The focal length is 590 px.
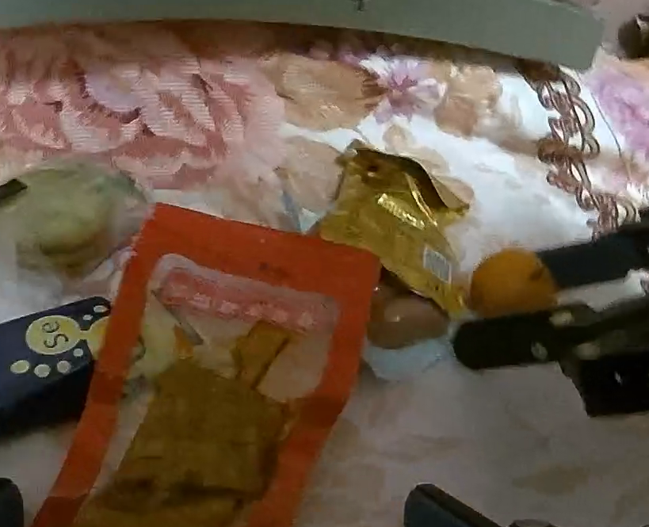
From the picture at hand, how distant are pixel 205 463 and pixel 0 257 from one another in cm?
10.6

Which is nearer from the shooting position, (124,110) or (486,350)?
(486,350)

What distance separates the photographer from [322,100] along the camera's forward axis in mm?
296

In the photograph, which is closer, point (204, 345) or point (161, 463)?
point (161, 463)

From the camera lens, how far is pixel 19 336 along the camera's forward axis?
153 mm

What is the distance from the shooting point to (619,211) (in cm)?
32.8

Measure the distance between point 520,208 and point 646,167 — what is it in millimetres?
131

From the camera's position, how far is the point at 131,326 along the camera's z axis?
0.166m

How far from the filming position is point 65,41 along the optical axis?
24.6 cm

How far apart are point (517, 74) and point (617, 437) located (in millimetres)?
214

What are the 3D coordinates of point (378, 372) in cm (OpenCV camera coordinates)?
(1.8, 3.6, 19.6)

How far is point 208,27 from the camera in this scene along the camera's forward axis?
0.862 ft

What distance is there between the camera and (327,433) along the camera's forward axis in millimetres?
163

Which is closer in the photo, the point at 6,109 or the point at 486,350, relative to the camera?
the point at 486,350

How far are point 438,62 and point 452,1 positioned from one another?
0.042 meters

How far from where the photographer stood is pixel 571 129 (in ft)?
1.099

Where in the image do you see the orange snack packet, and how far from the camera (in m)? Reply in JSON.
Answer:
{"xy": [208, 405], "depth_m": 0.156}

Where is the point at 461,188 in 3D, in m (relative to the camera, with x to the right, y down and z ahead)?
(0.072, -0.040, 0.303)
